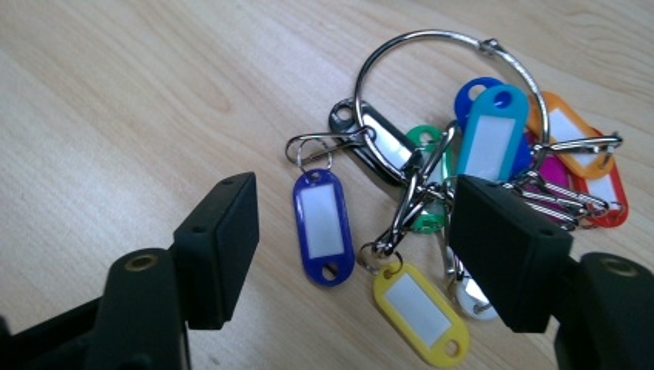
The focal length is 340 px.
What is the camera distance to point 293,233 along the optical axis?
14.0 centimetres

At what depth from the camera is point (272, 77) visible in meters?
0.153

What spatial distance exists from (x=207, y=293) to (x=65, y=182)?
0.109 meters

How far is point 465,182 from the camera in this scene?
0.307 feet

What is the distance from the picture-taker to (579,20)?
171mm

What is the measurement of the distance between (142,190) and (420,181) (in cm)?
11.5

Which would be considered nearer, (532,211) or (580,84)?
(532,211)

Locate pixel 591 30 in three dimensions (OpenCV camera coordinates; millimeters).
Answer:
(136, -79, 170)

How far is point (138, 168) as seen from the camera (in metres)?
0.141

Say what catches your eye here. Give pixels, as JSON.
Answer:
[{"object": "chain", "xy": [420, 185]}]

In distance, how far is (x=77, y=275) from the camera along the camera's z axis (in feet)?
0.430

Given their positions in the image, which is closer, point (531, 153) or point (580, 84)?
point (531, 153)

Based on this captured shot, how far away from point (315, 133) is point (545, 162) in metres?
0.103

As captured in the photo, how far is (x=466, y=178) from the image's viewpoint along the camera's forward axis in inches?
3.73

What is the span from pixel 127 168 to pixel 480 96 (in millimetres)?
147

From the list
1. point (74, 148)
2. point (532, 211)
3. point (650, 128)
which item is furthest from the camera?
point (650, 128)

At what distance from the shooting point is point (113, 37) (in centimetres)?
15.2

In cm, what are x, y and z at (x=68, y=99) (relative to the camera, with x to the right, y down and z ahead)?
(-11.2, -3.7, 14.5)
